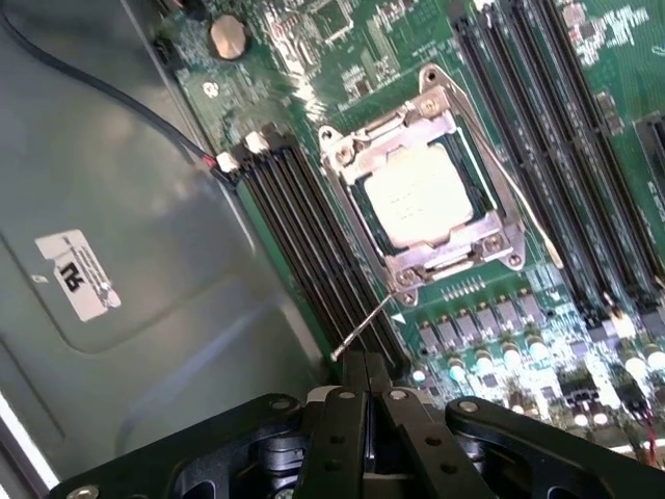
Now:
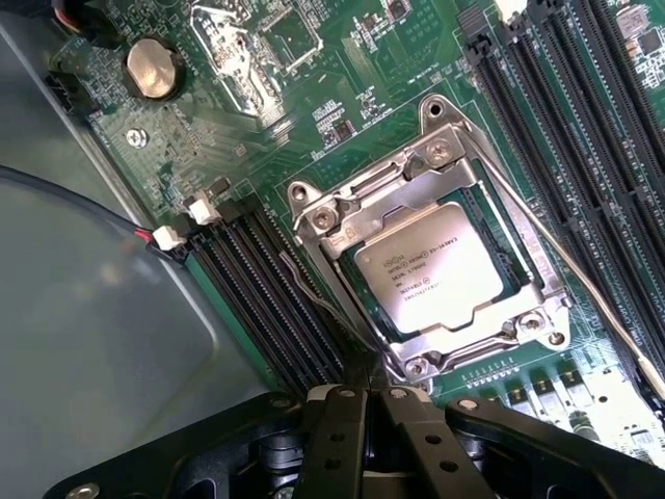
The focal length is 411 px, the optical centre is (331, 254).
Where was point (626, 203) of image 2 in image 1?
[566, 150]
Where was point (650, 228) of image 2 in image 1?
[585, 171]
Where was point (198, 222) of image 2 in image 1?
[251, 150]
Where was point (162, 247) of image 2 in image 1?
[223, 169]
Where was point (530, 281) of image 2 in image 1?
[494, 209]
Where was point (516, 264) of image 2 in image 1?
[485, 197]
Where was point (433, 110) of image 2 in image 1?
[430, 77]
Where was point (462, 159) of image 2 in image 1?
[447, 111]
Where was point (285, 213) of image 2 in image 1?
[315, 151]
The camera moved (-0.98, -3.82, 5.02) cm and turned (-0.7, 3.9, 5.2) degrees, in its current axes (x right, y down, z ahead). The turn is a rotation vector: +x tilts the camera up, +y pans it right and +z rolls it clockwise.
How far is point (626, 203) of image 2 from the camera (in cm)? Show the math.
In image 1: (566, 150)
Lens distortion: small
Corrected for the turn = (566, 150) rotated by (0.7, -3.9, -5.2) degrees = (521, 129)
Shift in x = 521 - 626 = -105 px
Pixels from centre = 521 - 331 = 190 px
Depth = (focal length * move right - pixels from centre * move ahead) / shift = (411 * (-0.98) - 190 * 5.02) / (-105) = (-402.78 - 953.8) / (-105) = -1356.58 / (-105) = 12.9 cm
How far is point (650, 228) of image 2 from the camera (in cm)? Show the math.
In image 1: (585, 171)
Lens distortion: small
Corrected for the turn = (585, 171) rotated by (0.7, -3.9, -5.2) degrees = (540, 148)
Shift in x = 540 - 650 = -110 px
Pixels from centre = 540 - 331 = 209 px
Depth = (focal length * move right - pixels from centre * move ahead) / shift = (411 * (-0.98) - 209 * 5.02) / (-110) = (-402.78 - 1049.18) / (-110) = -1451.96 / (-110) = 13.2 cm
